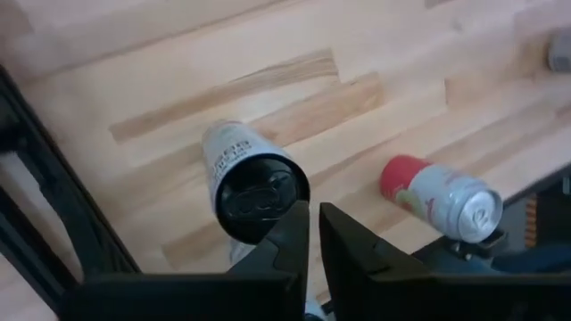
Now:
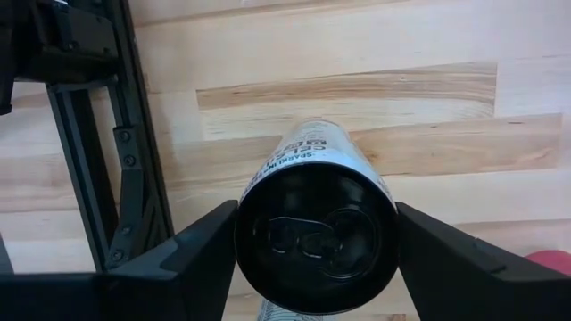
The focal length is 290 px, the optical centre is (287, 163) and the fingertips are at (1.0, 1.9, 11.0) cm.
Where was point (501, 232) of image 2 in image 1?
[370, 154]
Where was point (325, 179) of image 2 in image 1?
[256, 164]
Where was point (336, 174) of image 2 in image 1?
[261, 159]
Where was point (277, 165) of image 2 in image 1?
[229, 165]
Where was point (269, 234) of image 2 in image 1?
[238, 208]
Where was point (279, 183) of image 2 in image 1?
[234, 175]
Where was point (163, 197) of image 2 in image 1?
[112, 231]
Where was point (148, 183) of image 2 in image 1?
[95, 223]
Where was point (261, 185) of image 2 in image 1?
[224, 180]
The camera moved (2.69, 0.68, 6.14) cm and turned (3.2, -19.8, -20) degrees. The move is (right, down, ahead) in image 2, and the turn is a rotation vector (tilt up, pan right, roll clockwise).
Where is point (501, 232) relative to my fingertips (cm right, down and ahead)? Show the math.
Same point in image 1: (370, 154)
Lens distortion: small, but the point shifts too little to triangulate reliably
Depth by eye ≈ 24.0 cm
Right of the camera ≈ 18.0 cm
Down from the camera ≈ 5.8 cm
Offset = (right, down, depth) - fingertips = (18.0, 5.8, 24.0) - (1.0, 1.9, 11.0) = (17.0, 3.9, 13.0) cm
Between the fingers? no
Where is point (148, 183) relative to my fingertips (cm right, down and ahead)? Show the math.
Same point in image 1: (95, 223)
Lens distortion: small
Without the rotation = (95, 223) rotated by (-3.2, 19.8, 20) degrees = (204, 186)
Disparity in x = 204 - 148 = 56 px
Pixels from centre = 204 - 287 = -83 px
Depth = (focal length · move right - pixels from centre · move ahead) / disparity = (290 · 2.69 - (-83) · 6.14) / 56 = (780.1 - (-509.62)) / 56 = 1289.72 / 56 = 23.0 cm
Right of the camera = (x - centre x) · depth / focal length = (148 - 287) · 23.0 / 290 = -11.0 cm
Down from the camera = (y - centre y) · depth / focal length = (183 - 163) · 23.0 / 290 = 1.6 cm
Offset = (right, down, depth) - fingertips = (-11.0, 1.6, 23.0) - (1.0, 1.9, 11.0) = (-12.0, -0.3, 12.0) cm
Between the fingers? no
